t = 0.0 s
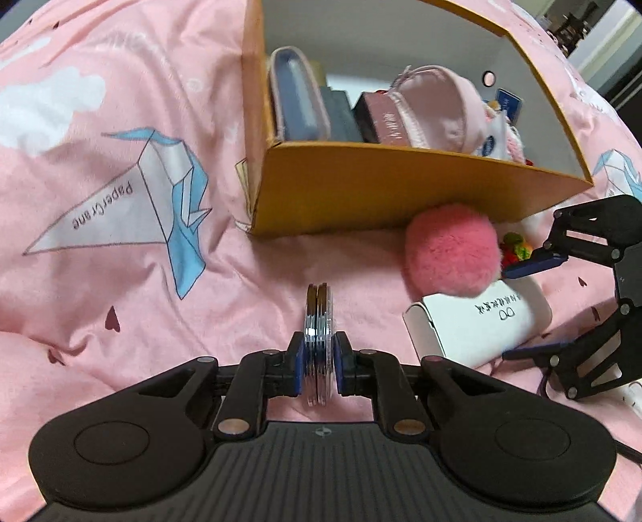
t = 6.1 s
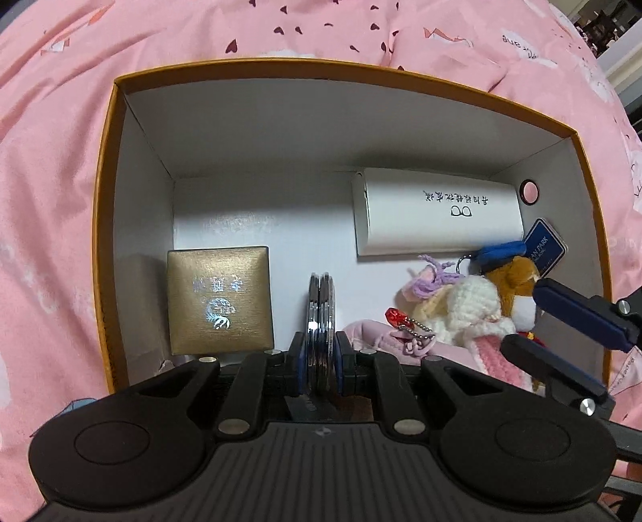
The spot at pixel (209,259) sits 0.154 m from the camera.
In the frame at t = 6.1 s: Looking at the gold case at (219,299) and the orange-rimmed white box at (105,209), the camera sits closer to the orange-rimmed white box.
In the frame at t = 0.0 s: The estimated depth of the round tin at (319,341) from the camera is 0.128 m.
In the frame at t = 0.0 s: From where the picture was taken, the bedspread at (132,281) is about 0.155 m away.
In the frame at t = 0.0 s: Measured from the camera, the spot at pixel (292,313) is 0.200 m away.
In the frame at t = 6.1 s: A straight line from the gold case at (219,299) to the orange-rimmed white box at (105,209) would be 0.080 m long.
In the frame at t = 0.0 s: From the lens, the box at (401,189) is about 0.169 m away.
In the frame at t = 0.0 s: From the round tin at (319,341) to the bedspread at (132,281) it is 0.120 m.
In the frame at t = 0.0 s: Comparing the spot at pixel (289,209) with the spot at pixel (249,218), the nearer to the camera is the spot at pixel (289,209).
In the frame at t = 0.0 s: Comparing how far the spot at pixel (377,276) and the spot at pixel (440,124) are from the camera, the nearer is the spot at pixel (440,124).
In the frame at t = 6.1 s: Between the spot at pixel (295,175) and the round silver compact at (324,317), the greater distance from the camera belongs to the spot at pixel (295,175).
